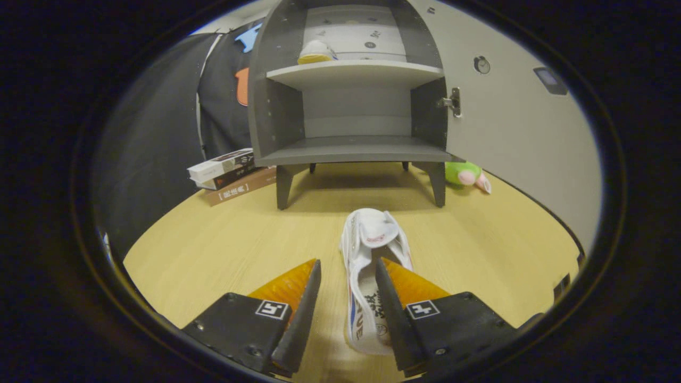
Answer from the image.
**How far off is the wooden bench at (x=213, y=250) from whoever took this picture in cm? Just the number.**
24.0

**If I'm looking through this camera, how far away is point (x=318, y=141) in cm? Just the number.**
42.0

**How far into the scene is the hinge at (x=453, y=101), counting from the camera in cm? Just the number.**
19.6

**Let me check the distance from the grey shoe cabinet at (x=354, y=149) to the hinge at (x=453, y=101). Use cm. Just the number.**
20.2

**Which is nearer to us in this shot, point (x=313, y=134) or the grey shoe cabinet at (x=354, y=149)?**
grey shoe cabinet at (x=354, y=149)

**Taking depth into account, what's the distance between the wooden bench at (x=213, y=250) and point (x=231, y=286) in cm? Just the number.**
11.3

